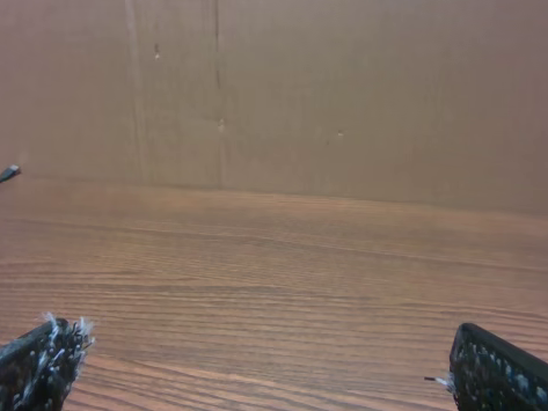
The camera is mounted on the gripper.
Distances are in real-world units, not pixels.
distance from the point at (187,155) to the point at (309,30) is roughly 28.2 centimetres
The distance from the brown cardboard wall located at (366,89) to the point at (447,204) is 22.9 centimetres.
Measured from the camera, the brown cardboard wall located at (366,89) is 55.9 centimetres away.
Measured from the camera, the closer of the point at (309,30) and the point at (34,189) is the point at (309,30).
